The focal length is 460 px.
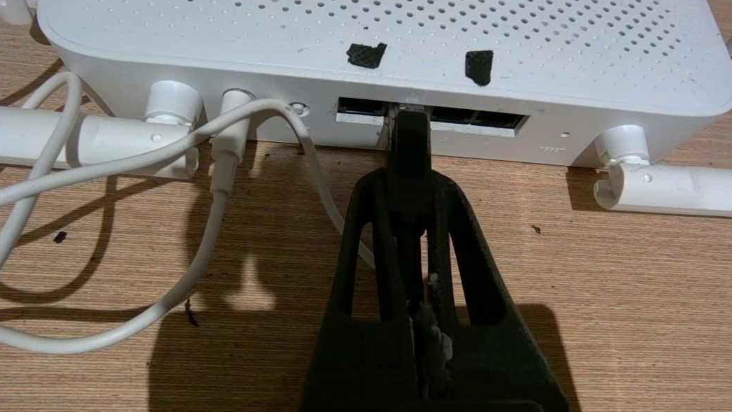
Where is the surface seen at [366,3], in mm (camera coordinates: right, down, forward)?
(0, -56, 127)

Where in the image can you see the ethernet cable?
[392, 123]

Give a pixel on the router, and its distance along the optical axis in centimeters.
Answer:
[379,24], 12.4 centimeters

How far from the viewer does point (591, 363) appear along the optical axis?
0.428 ft

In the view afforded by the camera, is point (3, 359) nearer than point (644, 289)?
Yes

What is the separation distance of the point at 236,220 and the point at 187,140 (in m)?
0.032

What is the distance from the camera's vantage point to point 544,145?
0.145m

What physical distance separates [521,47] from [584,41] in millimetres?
21

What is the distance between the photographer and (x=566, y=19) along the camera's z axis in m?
0.134

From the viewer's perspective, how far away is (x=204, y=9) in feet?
0.394

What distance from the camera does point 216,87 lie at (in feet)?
0.397

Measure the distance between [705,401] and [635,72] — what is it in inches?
3.81

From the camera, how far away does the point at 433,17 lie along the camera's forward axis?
5.03 inches

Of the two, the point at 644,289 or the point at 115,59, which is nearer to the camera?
the point at 115,59

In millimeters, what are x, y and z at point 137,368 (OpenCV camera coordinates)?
(-58, 41, 115)

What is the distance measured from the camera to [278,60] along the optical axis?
0.117 m

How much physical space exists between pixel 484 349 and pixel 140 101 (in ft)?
0.370

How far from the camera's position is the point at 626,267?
0.472 ft
